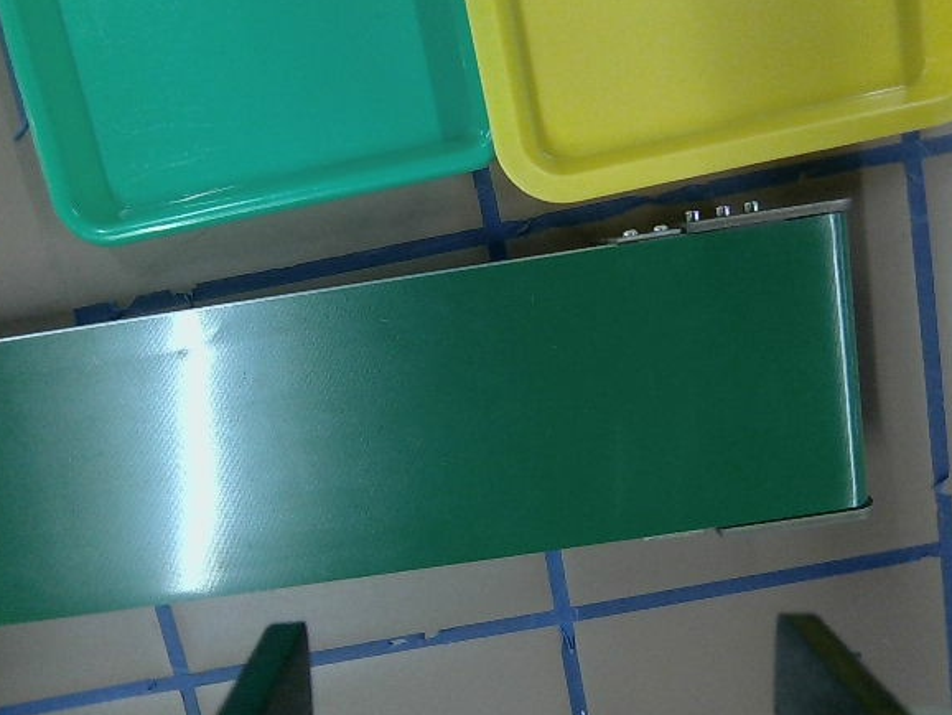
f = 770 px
Going by the picture, should the yellow tray near [633, 74] be shifted right or left to make it more off-centre?
Answer:
right
If you covered the right half of this photo with your hand, would most of the green tray near [198, 94] still be visible?
Answer:
yes
If the goal is to get the green tray near [198, 94] nearer the photo's vertical midline, should I tap its left or right side?
Answer:
left
Is there more horizontal room between the yellow tray near [633, 74] and the left edge of the photo than between it and the right edge?
Answer:
yes
